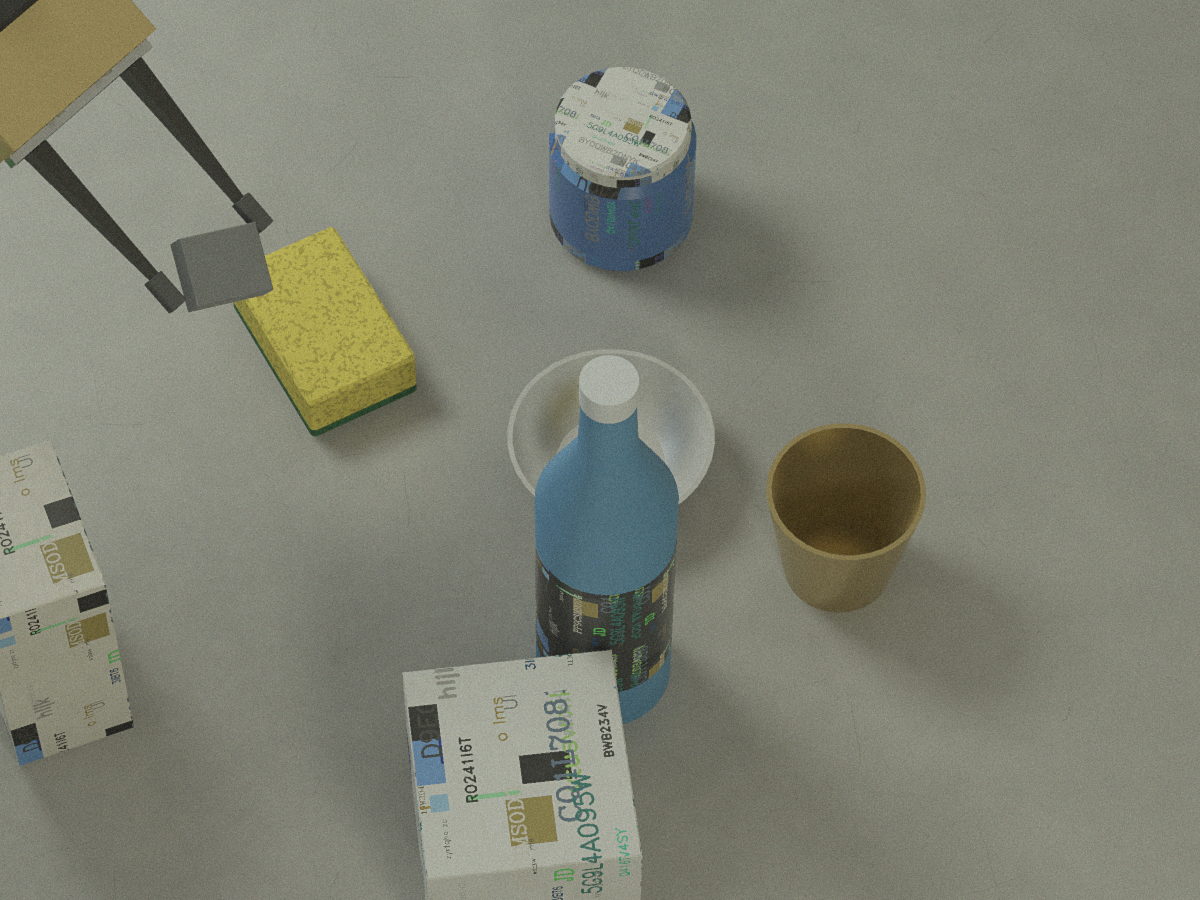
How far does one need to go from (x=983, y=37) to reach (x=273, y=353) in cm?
50.4

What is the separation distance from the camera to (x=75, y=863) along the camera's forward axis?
7.030 feet

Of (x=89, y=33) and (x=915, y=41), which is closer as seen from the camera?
(x=89, y=33)

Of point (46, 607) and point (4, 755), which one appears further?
point (4, 755)

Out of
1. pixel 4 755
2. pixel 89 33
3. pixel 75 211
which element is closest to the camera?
pixel 89 33

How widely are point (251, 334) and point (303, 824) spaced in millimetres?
324

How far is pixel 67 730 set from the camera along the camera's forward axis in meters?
2.161

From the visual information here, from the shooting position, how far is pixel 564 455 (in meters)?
2.024

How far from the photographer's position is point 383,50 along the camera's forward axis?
7.999 ft

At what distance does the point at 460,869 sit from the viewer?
2.034 meters

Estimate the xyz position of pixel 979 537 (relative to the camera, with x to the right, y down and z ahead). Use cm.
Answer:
(22.0, 5.1, 225.7)

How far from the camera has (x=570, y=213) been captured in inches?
91.17

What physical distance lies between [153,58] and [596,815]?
643mm

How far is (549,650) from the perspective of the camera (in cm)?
214.5

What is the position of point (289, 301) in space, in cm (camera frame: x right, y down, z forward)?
(-18.3, -8.7, 229.4)

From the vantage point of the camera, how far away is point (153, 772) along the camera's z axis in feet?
7.127

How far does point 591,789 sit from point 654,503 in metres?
0.158
